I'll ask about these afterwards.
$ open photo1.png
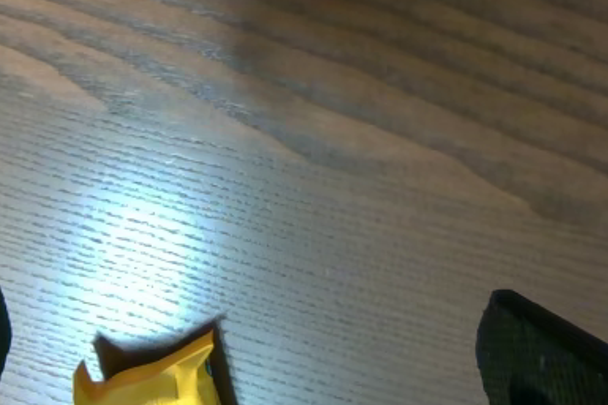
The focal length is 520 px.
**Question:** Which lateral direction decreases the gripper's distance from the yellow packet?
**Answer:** left

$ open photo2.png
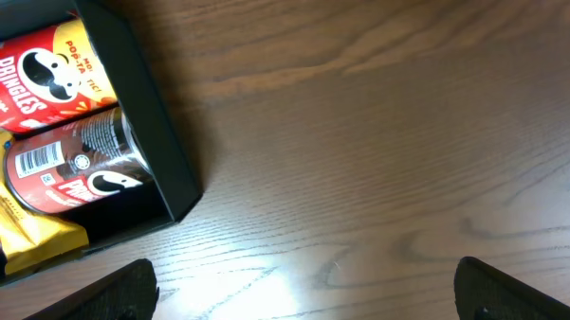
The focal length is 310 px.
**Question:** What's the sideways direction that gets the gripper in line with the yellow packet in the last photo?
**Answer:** left

